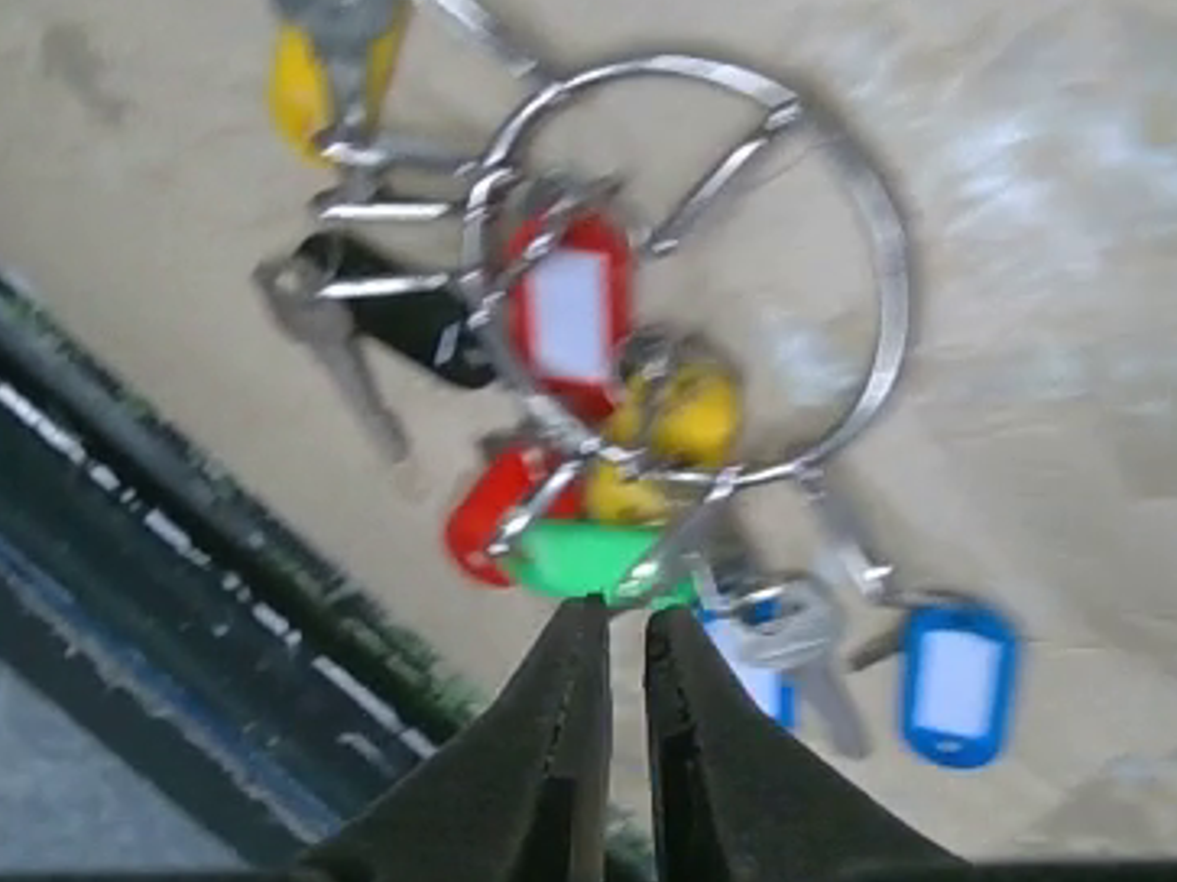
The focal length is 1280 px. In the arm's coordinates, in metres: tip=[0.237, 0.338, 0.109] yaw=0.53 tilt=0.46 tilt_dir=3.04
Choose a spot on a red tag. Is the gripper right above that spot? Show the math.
Red tag: pixel (569, 309)
Where the gripper would land: (821, 257)
Error right in the picture ≈ -0.047 m
Error up in the picture ≈ -0.017 m
Picture right, in the arm's axes = (cos(yaw), sin(yaw)) = (cos(0.53), sin(0.53)) = (0.863, 0.506)
Picture up, in the arm's axes = (-sin(yaw), cos(yaw)) = (-0.506, 0.863)
Move = error right * picture right + error up * picture up = -0.047 * (0.863, 0.506) + (-0.017) * (-0.506, 0.863) = (-0.032, -0.038) m
Goal = tip + move = (0.237, 0.338) + (-0.032, -0.038) = (0.205, 0.300) m
Length of the move = sqrt((-0.032)^2 + (-0.038)^2) = 0.050 m
Lined up (within 0.02 m)? 0.050 >= 0.02, so no
